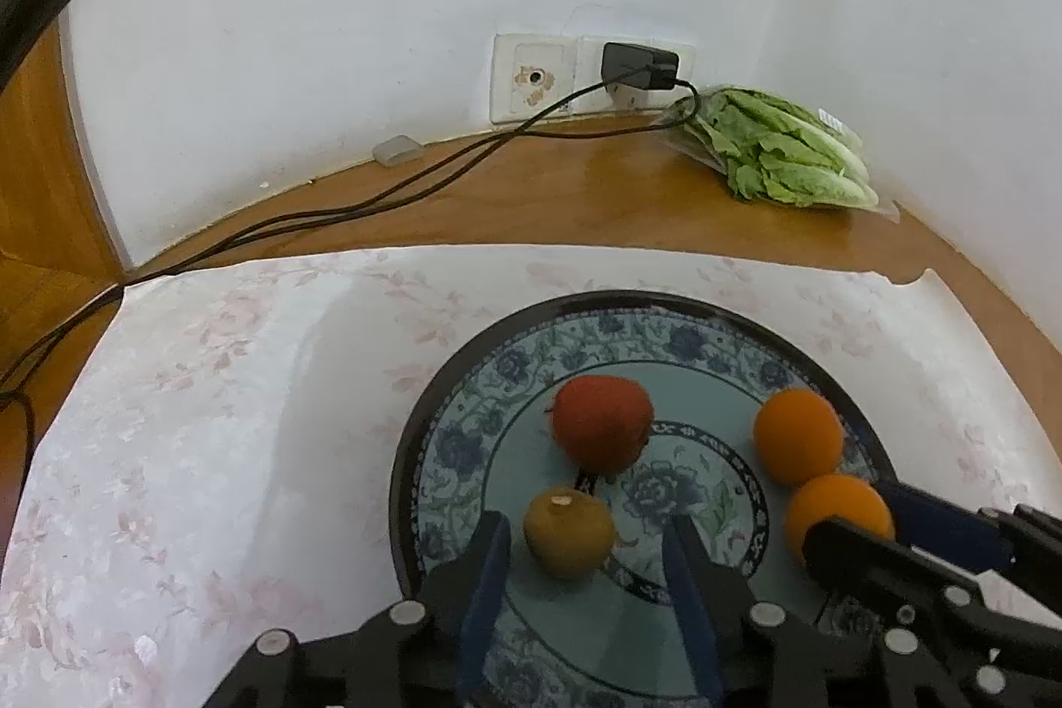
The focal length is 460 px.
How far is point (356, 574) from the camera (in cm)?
12.1
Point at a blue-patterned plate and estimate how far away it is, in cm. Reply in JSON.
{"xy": [587, 672], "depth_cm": 10.9}
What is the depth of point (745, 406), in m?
0.176
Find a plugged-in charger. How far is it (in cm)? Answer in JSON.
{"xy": [653, 68], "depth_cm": 32.5}
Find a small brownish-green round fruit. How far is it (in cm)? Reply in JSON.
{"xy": [565, 526], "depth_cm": 11.6}
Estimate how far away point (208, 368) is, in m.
0.159
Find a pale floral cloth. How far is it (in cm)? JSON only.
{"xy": [207, 496], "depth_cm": 12.4}
